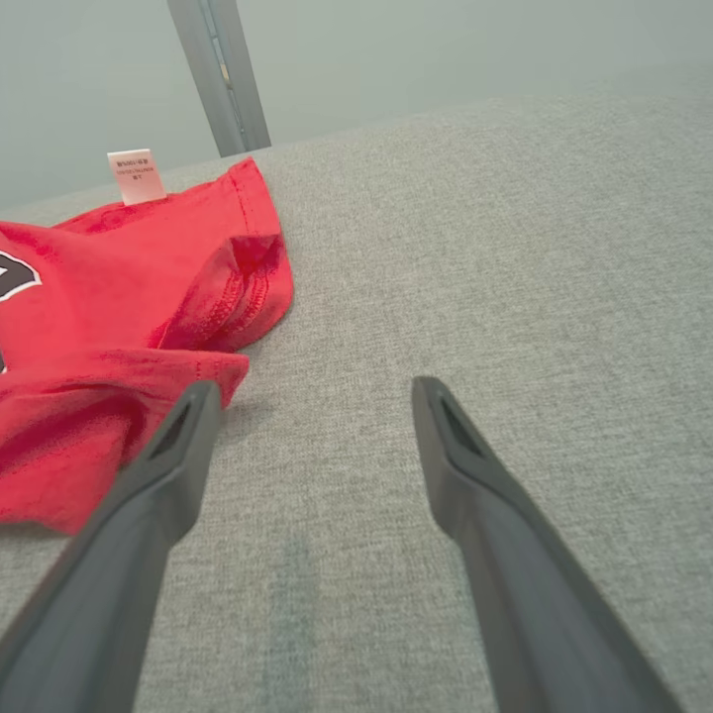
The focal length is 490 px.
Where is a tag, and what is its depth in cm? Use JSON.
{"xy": [136, 171], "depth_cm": 28.3}
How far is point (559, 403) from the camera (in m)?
0.155
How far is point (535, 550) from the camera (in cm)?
7.0
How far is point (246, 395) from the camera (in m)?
0.182
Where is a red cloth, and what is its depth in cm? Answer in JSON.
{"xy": [74, 323], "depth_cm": 20.0}
